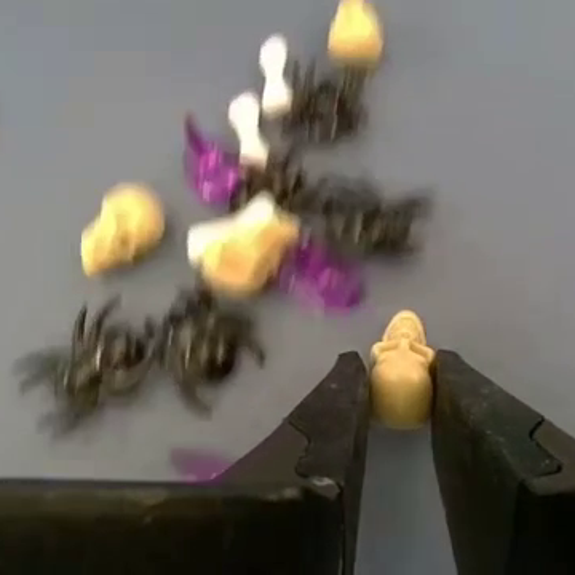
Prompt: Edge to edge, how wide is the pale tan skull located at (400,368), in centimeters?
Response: Around 1.1 centimeters, I'd say.

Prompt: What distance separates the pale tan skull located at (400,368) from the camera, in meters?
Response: Roughly 0.097 meters from the viewpoint.

